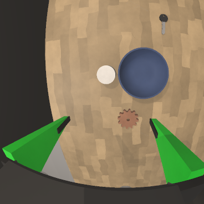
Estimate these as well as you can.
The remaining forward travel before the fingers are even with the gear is 13.0 centimetres.
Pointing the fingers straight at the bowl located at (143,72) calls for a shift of 5.9 centimetres to the right and 4.0 centimetres up.
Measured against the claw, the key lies right.
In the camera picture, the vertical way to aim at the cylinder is up.
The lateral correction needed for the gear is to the right.
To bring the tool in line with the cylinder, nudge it left.
